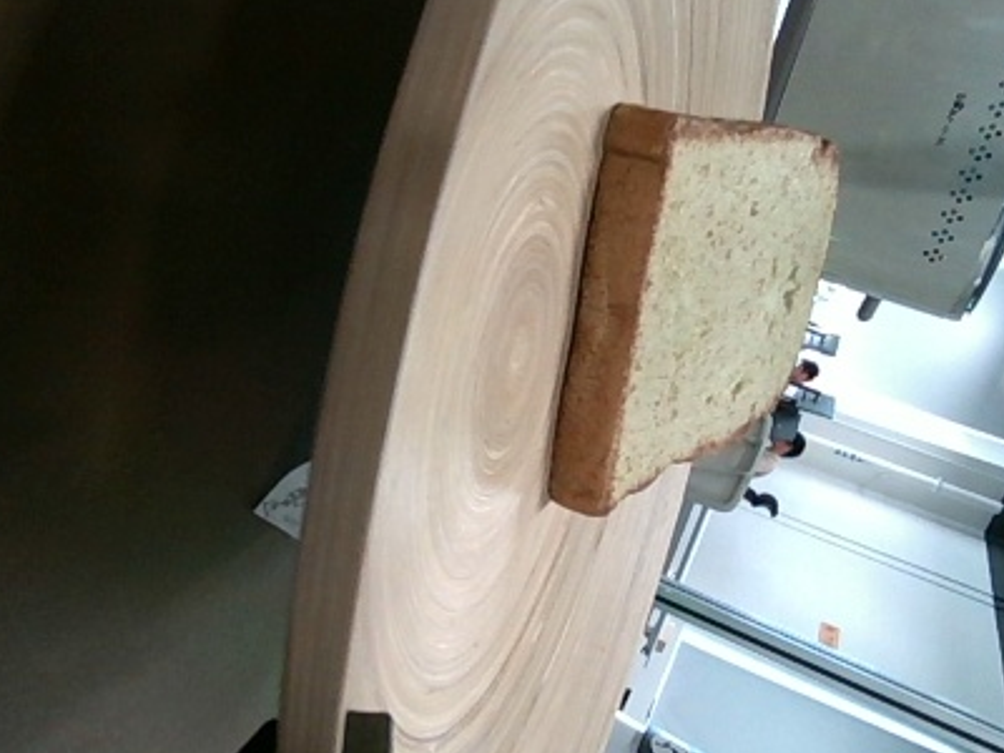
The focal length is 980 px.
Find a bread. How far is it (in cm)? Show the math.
Position in the image: (711, 209)
Edge pixels: (666, 469), (728, 120)
Size in pixels = sqrt((728 - 666)**2 + (469 - 120)**2) = 354 px
Real size ~ 8.6 cm
Distance = focal length * real size / size in pixels = 980 * 8.6 / 354 = 23.8 cm
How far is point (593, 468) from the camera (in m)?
0.23
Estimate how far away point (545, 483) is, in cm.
23.2
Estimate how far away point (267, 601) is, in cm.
23.9
